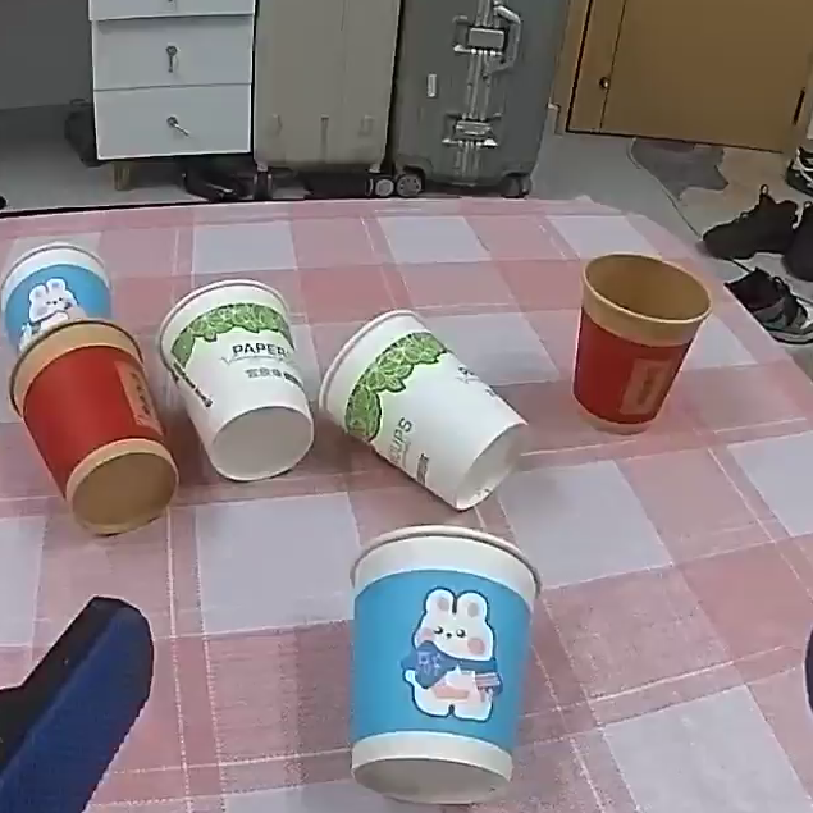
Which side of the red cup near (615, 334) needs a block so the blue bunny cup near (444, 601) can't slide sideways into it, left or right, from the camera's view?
left
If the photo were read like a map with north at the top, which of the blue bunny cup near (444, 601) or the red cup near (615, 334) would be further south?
the blue bunny cup
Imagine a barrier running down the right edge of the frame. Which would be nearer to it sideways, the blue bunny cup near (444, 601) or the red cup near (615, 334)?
the red cup
